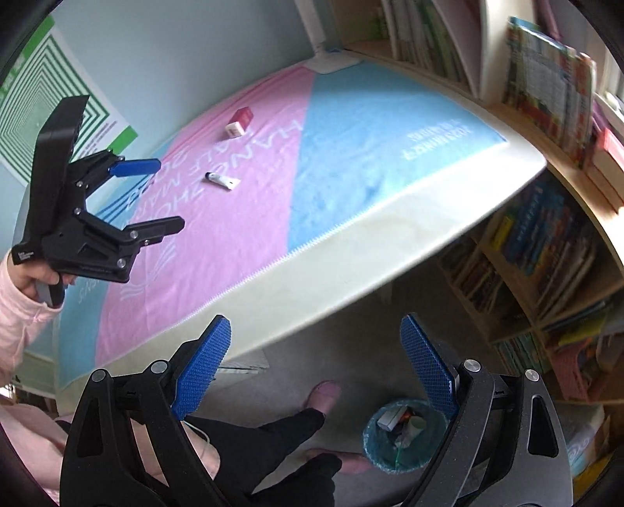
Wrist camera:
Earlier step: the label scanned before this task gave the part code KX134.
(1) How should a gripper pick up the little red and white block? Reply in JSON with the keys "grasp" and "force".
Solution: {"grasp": "close the jaws on two opposite sides of the block", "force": "gentle"}
(2) Checking: how far is the point at (349, 457) from my camera right now? Round it. Tell me briefly.
Solution: 65 centimeters.
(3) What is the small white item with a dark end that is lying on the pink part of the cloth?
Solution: It looks like a small white tube with a dark cap.
(4) what is distance between the teal waste bin located at (403, 438) and the spot located at (207, 176)
Round it. Tell me briefly.
Solution: I get 92 centimeters.
(5) Give the depth of the spot located at (207, 176) relative to the camera. Round it. Tell me briefly.
Solution: 35 centimeters, roughly.
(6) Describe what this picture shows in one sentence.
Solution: A seated person holds a black gripper over a white table covered with a pink and blue cloth, with bookshelves to the right and a waste bin on the floor.
(7) Which is closer to where the photo was taken from, the teal waste bin located at (403, 438) or the point at (341, 160)? Tell me briefly.
Solution: Pretty sure it's the point at (341, 160).
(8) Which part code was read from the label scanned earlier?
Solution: The part code read from the label was KX134.
